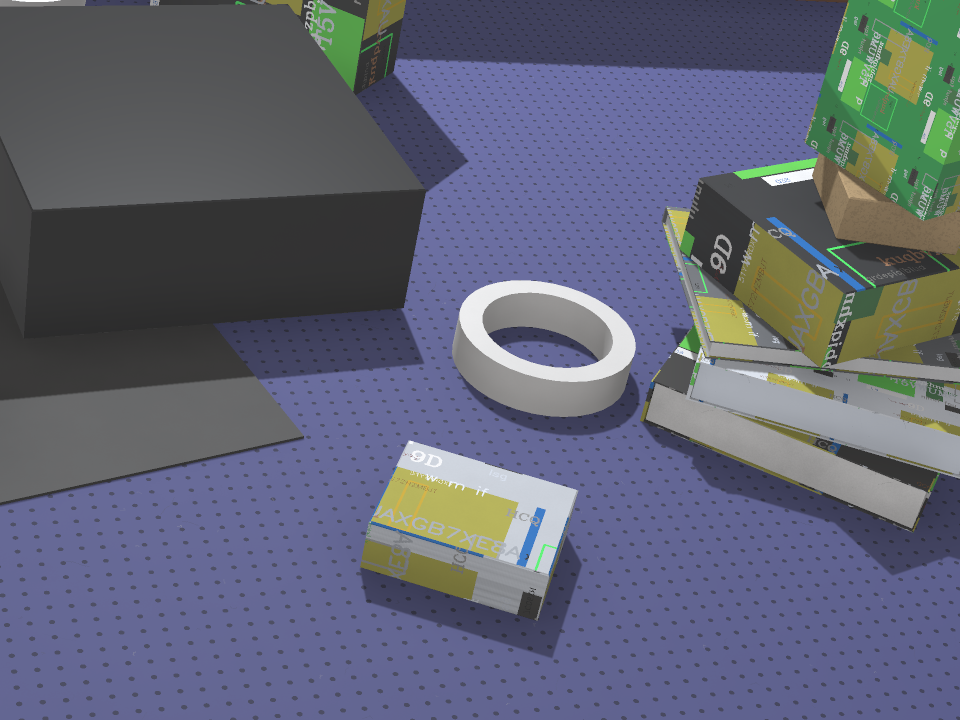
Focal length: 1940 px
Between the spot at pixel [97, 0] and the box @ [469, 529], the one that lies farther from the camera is the spot at pixel [97, 0].
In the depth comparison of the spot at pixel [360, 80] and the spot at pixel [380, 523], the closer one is the spot at pixel [380, 523].
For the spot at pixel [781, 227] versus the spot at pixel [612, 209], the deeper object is the spot at pixel [612, 209].
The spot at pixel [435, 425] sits 105.2 centimeters from the camera.
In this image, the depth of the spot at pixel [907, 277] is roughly 104.6 centimeters.
